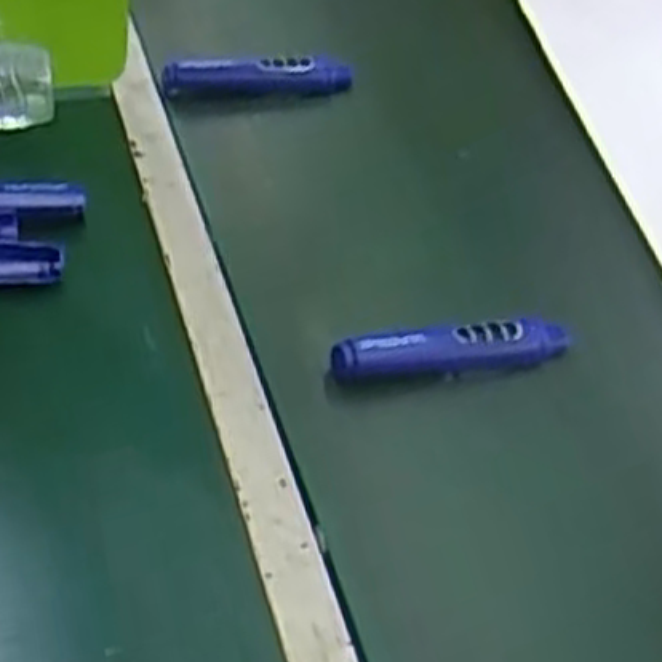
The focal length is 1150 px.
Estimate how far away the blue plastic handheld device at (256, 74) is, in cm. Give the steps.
Edge pixels: (160, 78), (353, 75)
Physical size ≈ 17.3 cm
Apparent size = √((353 − 160)² + (78 − 75)²) = 193 px
Distance = focal length × physical size ÷ apparent size = 1150 × 17.3 ÷ 193 = 103.1 cm
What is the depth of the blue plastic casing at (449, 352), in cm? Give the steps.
Edge pixels: (330, 359), (568, 338)
Physical size ≈ 16.7 cm
Apparent size = √((568 − 330)² + (359 − 338)²) = 239 px
Distance = focal length × physical size ÷ apparent size = 1150 × 16.7 ÷ 239 = 80.4 cm
